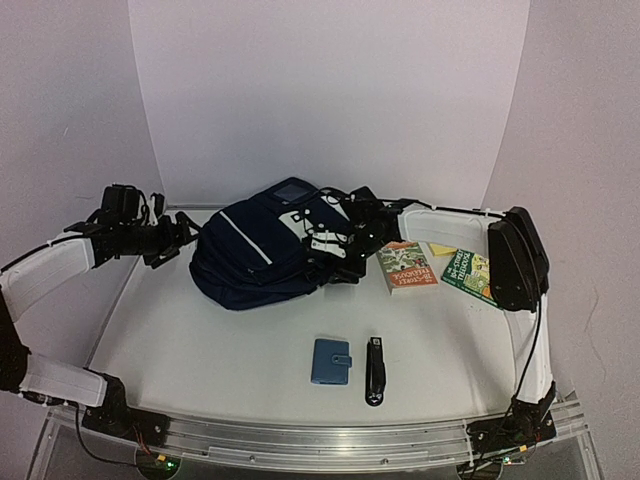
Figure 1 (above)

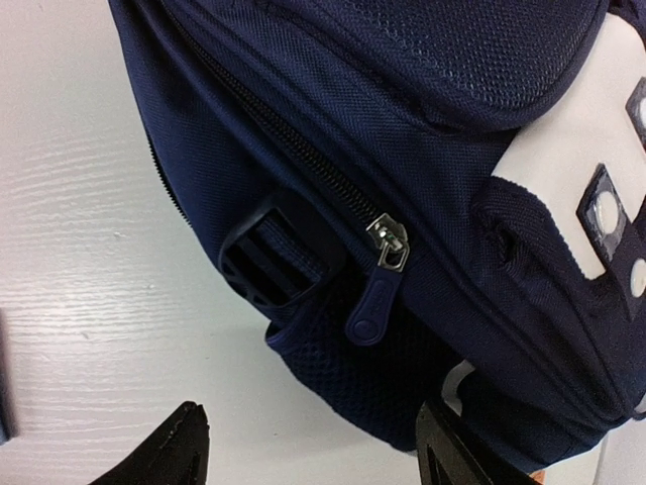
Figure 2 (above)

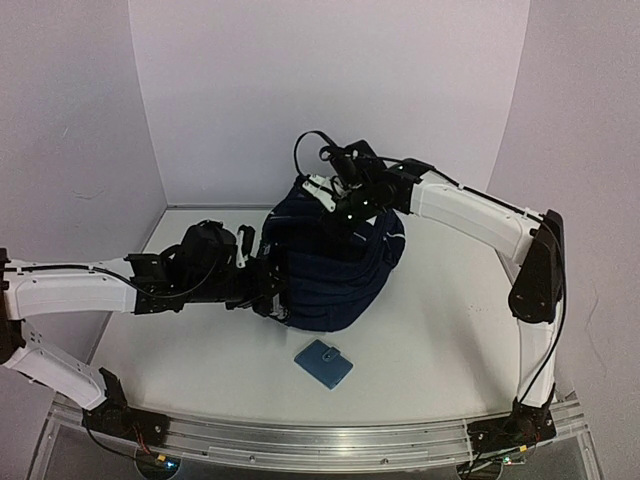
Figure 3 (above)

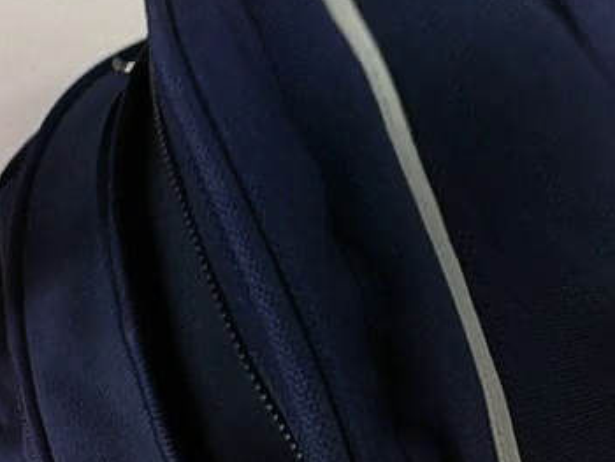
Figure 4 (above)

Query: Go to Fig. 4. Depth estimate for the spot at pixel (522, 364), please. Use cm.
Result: The camera is 13.3 cm from the spot at pixel (522, 364).
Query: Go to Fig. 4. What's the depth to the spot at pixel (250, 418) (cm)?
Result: Maybe 12.5 cm.
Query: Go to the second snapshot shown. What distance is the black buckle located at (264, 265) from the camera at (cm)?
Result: 10.2 cm, roughly.
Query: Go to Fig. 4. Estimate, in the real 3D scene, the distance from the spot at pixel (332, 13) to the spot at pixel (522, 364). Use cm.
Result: Straight line: 9.5 cm.
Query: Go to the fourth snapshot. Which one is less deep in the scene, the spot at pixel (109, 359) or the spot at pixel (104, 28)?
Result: The spot at pixel (109, 359) is in front.
